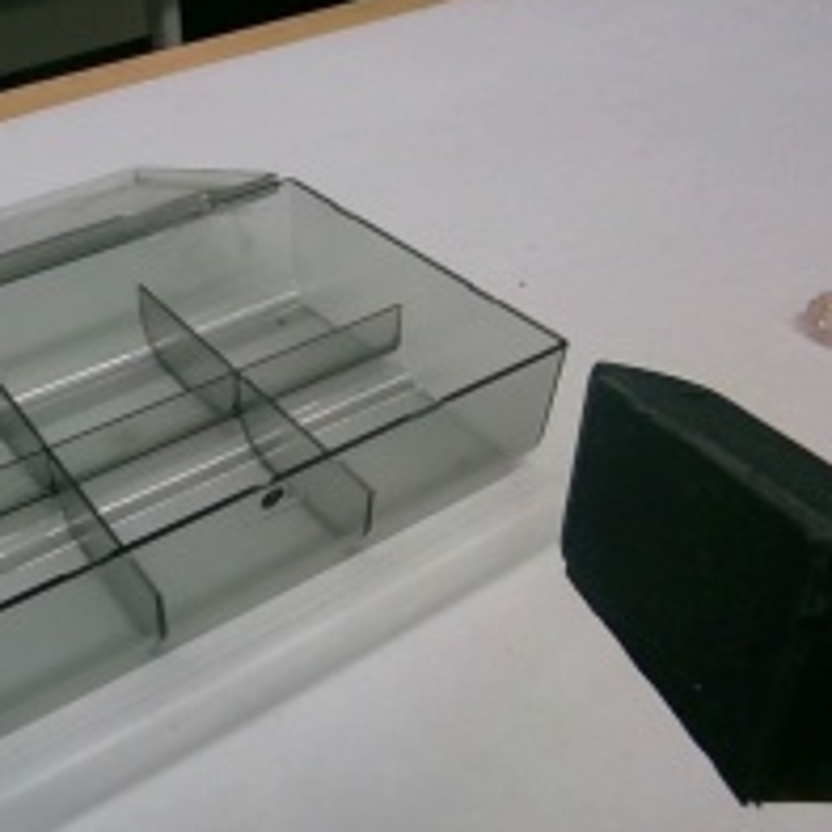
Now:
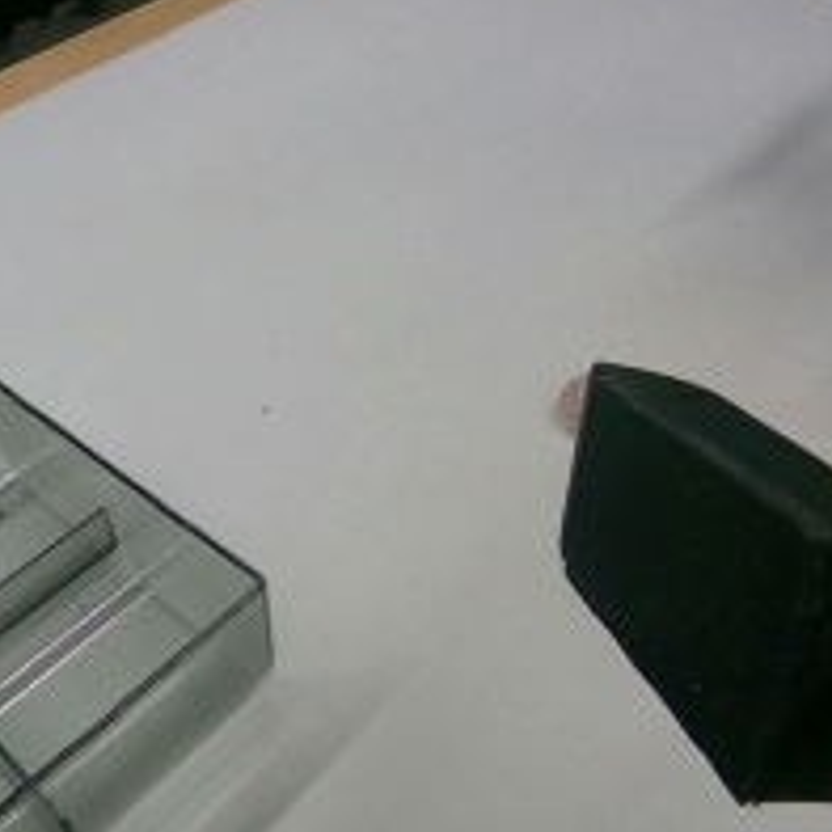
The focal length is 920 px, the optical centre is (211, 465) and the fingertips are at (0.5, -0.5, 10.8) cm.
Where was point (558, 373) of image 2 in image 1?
[803, 294]
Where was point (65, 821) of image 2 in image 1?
[370, 500]
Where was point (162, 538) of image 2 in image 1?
[452, 328]
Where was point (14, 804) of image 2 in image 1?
[325, 460]
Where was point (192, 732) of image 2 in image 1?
[453, 485]
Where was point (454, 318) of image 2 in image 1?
[704, 243]
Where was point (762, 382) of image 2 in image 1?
out of view
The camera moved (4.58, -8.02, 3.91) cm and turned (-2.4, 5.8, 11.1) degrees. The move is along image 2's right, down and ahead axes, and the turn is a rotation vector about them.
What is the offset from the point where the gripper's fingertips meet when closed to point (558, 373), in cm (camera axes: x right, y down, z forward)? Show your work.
In image 1: (803, 294)
Lens distortion: small
Without the rotation = (803, 294) rotated by (2.4, -5.8, -11.1) degrees = (640, 167)
Shift in y = 167 - 373 = -206 px
Pixels from centre = 167 - 465 = -298 px
Depth = (focal length × move down - pixels from centre × move ahead) / shift = (920 × (-8.02) - (-298) × 3.91) / (-206) = (-7378.4 - (-1165.18)) / (-206) = -6213.22 / (-206) = 30.2 cm
Right of the camera = (x - centre x) × depth / focal length = (558 - 211) × 30.2 / 920 = 11.4 cm
Down from the camera = (y - centre y) × depth / focal length = (373 - 465) × 30.2 / 920 = -3.0 cm
From the fingertips = (right, down, depth) - fingertips = (11.4, -3.0, 30.2) - (0.5, -0.5, 10.8) = (10.9, -2.5, 19.4) cm
Would closing now pinch that exact spot? no
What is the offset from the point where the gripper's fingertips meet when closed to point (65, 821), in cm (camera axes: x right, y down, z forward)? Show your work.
In image 1: (370, 500)
Lens distortion: small
Without the rotation = (370, 500) rotated by (2.4, -5.8, -11.1) degrees = (276, 440)
Shift in y = 440 - 821 = -381 px
Pixels from centre = 440 - 465 = -25 px
Depth = (focal length × move down - pixels from centre × move ahead) / shift = (920 × (-8.02) - (-25) × 3.91) / (-381) = (-7378.4 - (-97.75)) / (-381) = -7280.65 / (-381) = 19.1 cm
Right of the camera = (x - centre x) × depth / focal length = (65 - 211) × 19.1 / 920 = -3.0 cm
Down from the camera = (y - centre y) × depth / focal length = (821 - 465) × 19.1 / 920 = 7.4 cm
From the fingertips = (right, down, depth) - fingertips = (-3.0, 7.4, 19.1) - (0.5, -0.5, 10.8) = (-3.5, 7.9, 8.3) cm
Would closing now pinch that exact spot? no
